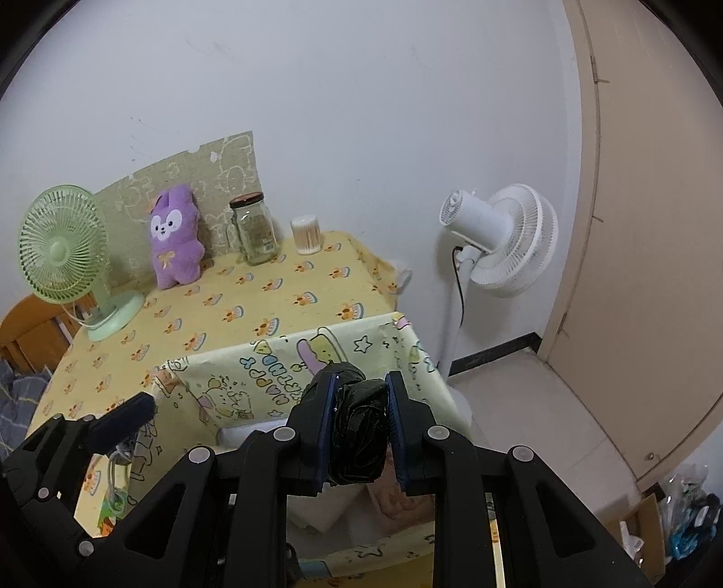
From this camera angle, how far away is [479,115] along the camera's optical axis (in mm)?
560

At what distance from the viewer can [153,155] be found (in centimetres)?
43.4

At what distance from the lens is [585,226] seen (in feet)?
2.388

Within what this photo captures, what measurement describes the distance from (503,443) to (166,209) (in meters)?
1.255

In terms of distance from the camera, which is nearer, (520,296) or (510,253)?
(510,253)

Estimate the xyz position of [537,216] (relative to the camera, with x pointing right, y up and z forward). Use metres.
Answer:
(0.369, 0.195, 0.471)

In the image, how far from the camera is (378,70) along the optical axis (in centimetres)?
46.1

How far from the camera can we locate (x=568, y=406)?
2.971 feet

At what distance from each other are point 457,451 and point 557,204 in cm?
106.3

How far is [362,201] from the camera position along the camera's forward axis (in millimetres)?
639

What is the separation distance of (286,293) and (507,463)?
0.409m

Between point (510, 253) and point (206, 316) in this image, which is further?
point (510, 253)

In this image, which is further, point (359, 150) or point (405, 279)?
point (405, 279)

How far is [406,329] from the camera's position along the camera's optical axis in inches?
7.42

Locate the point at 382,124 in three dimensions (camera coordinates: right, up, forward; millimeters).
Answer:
(53, 430, 541)

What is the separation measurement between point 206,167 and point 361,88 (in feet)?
1.279

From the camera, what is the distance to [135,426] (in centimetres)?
11.3
